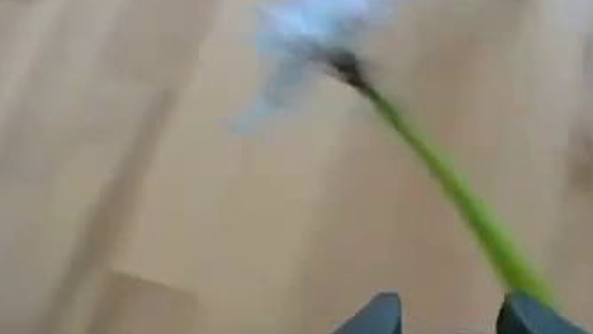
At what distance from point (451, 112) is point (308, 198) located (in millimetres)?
109

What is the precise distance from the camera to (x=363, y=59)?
37.6 centimetres

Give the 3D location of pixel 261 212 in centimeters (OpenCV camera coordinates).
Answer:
(-1.9, 2.7, 34.7)

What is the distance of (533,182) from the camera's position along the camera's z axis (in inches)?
13.87

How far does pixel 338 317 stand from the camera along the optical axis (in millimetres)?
329

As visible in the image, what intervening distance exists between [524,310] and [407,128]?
28.0 cm

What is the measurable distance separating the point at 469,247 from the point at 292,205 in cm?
11.1

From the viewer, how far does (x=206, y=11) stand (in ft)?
1.26

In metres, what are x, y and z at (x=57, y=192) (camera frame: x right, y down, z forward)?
(-0.131, 0.016, 0.350)

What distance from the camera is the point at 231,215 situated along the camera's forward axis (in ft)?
1.14

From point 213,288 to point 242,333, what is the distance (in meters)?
0.03

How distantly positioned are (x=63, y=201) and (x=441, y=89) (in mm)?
235

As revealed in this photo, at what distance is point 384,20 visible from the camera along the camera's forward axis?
1.263 feet

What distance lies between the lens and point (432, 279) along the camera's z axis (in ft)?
1.10

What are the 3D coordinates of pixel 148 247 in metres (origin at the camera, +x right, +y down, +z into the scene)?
(-0.082, 0.046, 0.341)

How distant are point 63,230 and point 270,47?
0.530 feet

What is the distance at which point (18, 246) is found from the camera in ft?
1.12

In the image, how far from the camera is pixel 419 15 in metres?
0.39
